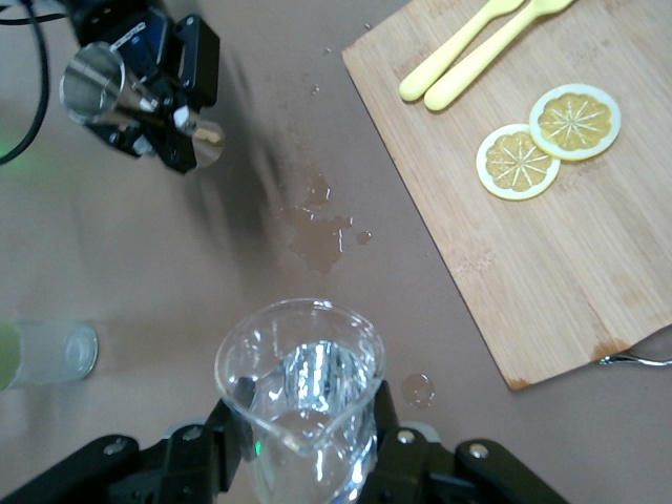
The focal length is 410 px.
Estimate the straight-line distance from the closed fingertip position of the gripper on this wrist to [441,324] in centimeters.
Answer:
18.6

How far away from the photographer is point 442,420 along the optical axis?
0.313 m

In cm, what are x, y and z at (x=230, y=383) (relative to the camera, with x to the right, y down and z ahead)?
(-3.8, 4.6, 14.4)

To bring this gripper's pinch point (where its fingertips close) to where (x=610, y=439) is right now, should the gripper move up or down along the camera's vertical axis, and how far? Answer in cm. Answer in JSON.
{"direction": "down", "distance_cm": 6.4}

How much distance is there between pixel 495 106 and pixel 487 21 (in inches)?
2.83

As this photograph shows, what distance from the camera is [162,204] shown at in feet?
1.556

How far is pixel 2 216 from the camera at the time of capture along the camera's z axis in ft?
2.001

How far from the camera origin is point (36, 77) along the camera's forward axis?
631 mm

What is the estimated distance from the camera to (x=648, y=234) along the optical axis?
26.4cm

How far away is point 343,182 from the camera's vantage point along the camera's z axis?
1.247ft

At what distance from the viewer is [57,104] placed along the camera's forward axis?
0.594 m

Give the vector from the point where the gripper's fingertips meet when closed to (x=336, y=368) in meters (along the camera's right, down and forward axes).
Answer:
(0.010, -0.013, 0.002)

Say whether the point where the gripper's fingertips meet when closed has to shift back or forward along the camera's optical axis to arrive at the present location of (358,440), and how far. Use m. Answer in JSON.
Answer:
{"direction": "back", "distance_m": 0.032}

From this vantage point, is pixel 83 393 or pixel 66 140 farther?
pixel 66 140

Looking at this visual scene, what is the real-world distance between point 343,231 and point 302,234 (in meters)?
0.043

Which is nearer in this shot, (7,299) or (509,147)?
(509,147)

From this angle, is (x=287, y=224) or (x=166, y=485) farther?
(x=287, y=224)

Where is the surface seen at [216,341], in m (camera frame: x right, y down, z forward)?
(-0.124, 0.090, 0.412)

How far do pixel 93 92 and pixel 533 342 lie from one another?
338 millimetres

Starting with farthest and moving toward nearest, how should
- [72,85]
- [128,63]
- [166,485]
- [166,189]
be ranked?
[166,189]
[128,63]
[72,85]
[166,485]

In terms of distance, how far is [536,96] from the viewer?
11.94 inches

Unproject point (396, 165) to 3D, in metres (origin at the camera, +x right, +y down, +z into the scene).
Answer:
(0.049, -0.075, 0.344)

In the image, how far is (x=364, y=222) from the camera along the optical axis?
1.199ft

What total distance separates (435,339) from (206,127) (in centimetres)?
23.8

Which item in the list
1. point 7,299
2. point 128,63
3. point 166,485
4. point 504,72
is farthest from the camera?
point 7,299

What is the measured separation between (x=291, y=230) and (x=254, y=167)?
0.085 m

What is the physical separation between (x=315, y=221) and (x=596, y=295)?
23.4cm
